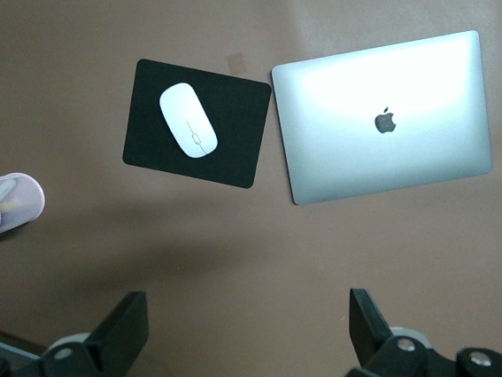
the laptop longest dimension:
30.2 cm
